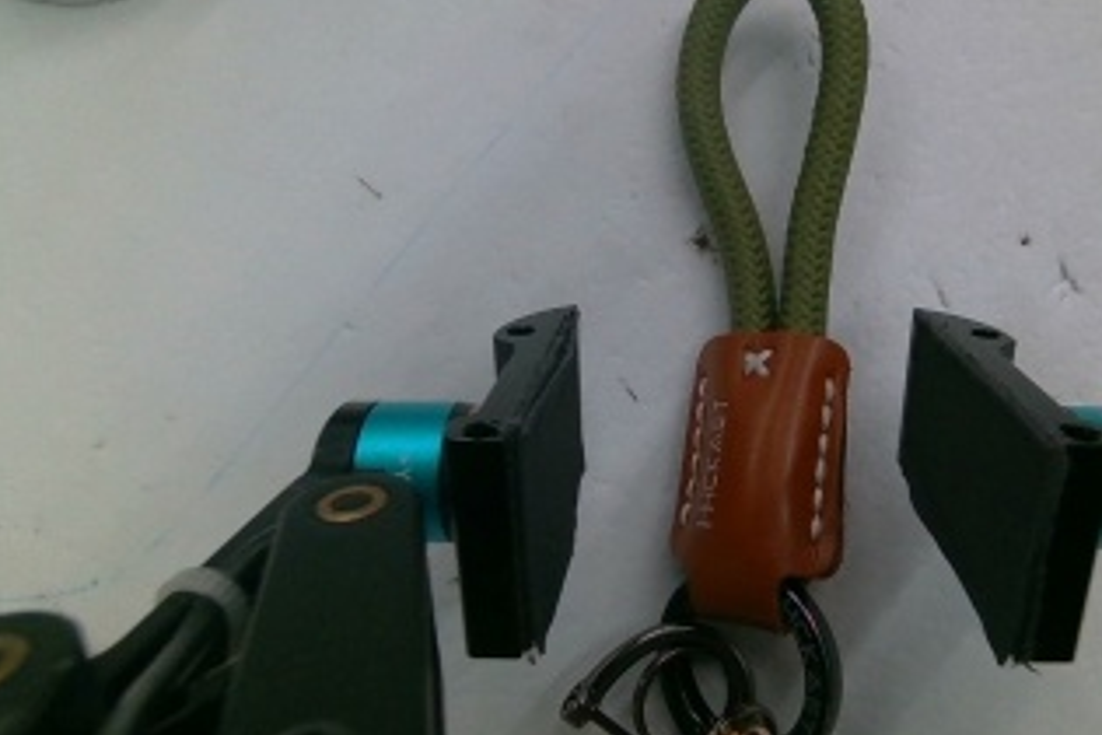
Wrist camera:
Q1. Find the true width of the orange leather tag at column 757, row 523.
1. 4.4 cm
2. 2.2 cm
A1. 2

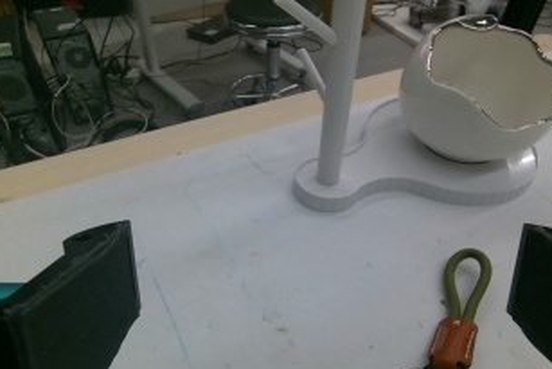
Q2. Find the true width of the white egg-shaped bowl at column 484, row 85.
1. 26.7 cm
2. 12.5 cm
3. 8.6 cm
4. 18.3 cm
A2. 2

